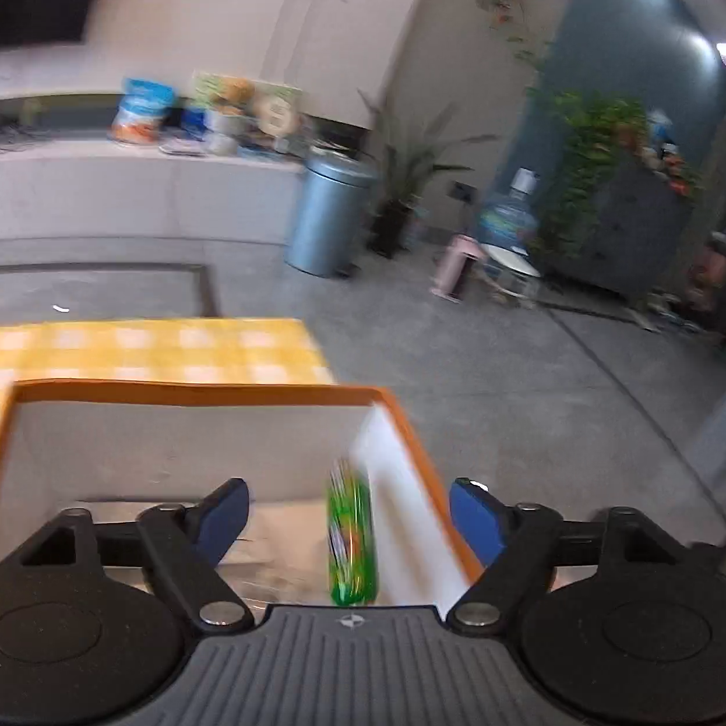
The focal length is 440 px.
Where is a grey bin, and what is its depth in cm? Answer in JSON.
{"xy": [337, 184], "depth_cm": 127.0}
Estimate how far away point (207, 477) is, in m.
0.25
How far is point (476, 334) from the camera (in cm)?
150.9
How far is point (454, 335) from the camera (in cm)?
143.6
